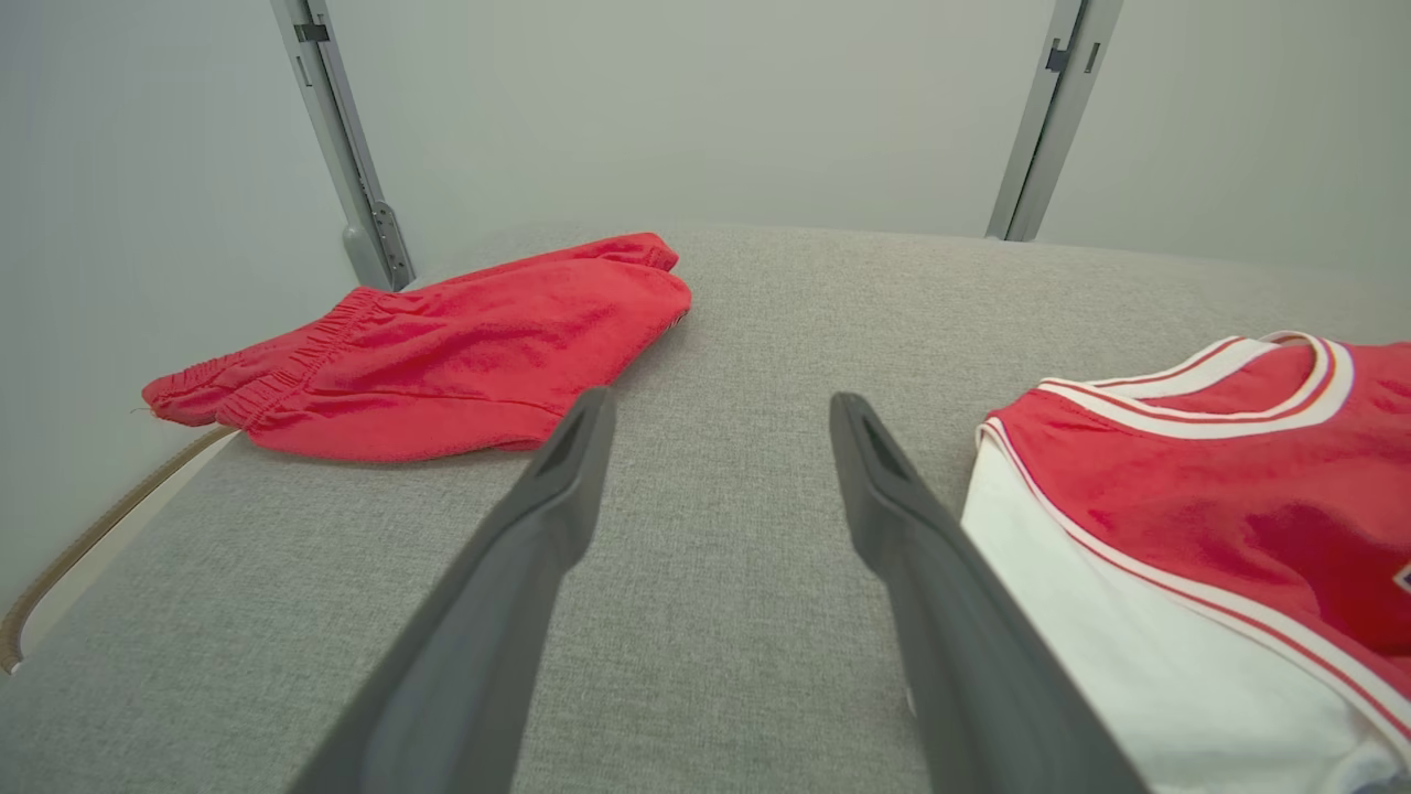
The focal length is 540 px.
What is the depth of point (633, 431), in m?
0.254
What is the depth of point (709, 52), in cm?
70.7
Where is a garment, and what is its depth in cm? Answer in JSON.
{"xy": [433, 371], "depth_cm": 26.2}
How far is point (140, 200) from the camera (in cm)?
47.6
